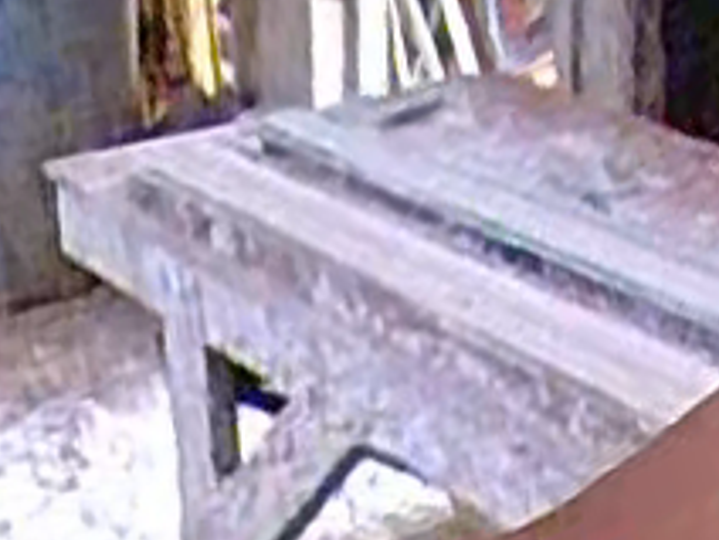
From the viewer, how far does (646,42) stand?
2349mm

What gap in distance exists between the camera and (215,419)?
6.128ft

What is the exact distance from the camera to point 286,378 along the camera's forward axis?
1.761 metres

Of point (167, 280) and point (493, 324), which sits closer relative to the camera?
point (493, 324)

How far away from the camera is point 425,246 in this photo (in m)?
1.671

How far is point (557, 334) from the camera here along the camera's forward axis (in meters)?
1.523

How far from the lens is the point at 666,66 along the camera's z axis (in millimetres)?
2295

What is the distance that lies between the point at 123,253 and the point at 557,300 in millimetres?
582

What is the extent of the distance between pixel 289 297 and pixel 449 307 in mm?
154

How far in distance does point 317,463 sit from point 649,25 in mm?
839

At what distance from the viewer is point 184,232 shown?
184.0 cm

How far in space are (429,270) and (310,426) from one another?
22.8 cm

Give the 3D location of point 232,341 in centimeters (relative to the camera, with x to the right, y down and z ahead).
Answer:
(-11.6, 6.5, 179.8)

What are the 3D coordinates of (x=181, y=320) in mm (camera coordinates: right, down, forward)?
(-169, 48, 1866)

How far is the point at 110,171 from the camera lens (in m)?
2.011

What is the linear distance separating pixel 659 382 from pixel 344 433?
329mm

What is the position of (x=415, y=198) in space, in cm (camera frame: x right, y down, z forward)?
(5.1, -6.5, 180.7)

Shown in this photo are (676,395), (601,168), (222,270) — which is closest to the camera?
(676,395)

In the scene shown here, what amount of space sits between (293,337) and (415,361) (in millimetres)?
107

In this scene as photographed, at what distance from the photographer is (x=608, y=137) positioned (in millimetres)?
2074

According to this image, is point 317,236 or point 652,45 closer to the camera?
point 317,236

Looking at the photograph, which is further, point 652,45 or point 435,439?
point 652,45

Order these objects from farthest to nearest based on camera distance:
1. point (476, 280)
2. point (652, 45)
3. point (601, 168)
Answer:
point (652, 45), point (601, 168), point (476, 280)
